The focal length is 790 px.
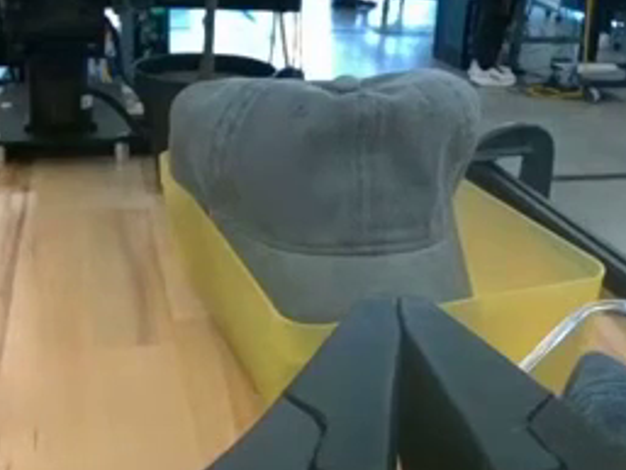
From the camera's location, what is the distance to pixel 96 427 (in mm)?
376

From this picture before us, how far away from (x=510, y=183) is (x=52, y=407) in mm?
452

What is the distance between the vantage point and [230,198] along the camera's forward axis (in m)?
0.436

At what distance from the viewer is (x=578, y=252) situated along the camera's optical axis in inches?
18.39

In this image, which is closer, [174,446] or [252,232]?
[174,446]

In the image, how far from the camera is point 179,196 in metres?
0.524

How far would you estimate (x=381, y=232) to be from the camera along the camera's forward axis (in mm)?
430

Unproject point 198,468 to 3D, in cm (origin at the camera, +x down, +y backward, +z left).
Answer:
(10.3, -35.4, 5.0)

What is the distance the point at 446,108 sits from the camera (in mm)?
437

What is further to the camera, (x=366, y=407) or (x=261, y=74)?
(x=261, y=74)

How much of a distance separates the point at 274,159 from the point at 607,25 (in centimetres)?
488.5

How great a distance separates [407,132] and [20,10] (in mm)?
390

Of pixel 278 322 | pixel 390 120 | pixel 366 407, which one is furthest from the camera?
pixel 390 120

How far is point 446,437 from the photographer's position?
7.9 cm

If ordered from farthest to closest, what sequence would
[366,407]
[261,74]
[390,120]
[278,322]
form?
[261,74]
[390,120]
[278,322]
[366,407]

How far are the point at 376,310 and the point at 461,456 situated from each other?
0.028 meters

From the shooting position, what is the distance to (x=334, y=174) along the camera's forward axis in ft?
1.383

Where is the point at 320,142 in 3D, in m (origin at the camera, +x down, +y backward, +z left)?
(-0.049, -0.419, -0.004)

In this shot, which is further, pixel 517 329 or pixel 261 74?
pixel 261 74

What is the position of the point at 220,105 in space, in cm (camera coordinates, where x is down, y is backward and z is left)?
(-7.1, -43.4, 5.1)

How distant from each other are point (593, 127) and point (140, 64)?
12.049ft

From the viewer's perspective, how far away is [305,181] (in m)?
0.422

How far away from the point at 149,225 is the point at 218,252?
0.532 feet
